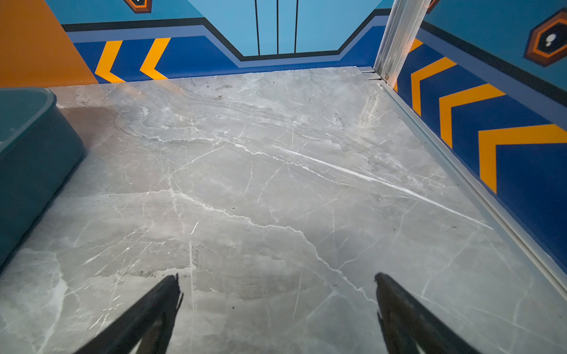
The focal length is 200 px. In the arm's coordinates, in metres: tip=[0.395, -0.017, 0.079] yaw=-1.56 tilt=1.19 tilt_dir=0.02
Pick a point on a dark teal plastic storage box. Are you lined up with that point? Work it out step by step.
Dark teal plastic storage box: at (42, 149)
Where the gripper would land if it went straight down: (278, 313)
Error right in the picture ≈ -0.226 m
Error up in the picture ≈ 0.114 m
Picture right, in the arm's axes = (cos(yaw), sin(yaw)) = (cos(-1.56), sin(-1.56)) = (0.011, -1.000)
Picture up, in the arm's axes = (-sin(yaw), cos(yaw)) = (1.000, 0.011)
Move = error right × picture right + error up × picture up = -0.226 × (0.011, -1.000) + 0.114 × (1.000, 0.011) = (0.112, 0.227) m
Target = tip + move = (0.395, -0.017) + (0.112, 0.227) = (0.507, 0.210) m
Length of the move = √(0.112² + 0.227²) = 0.253 m
Lined up (within 0.02 m)? 0.253 ≥ 0.02, so no
